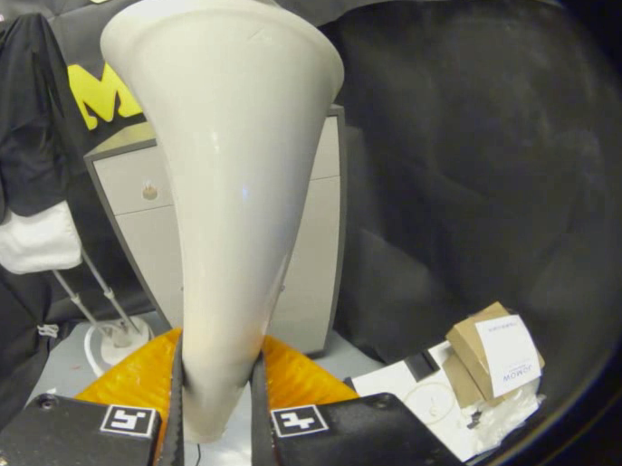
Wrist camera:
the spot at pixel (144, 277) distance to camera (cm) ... 29
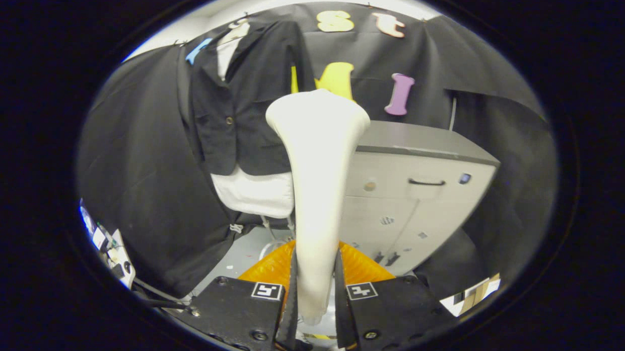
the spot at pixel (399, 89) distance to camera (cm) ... 49
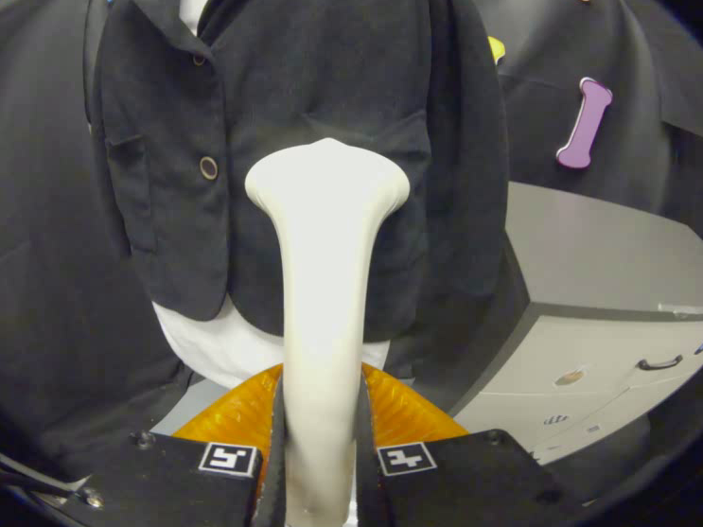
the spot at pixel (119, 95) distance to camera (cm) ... 20
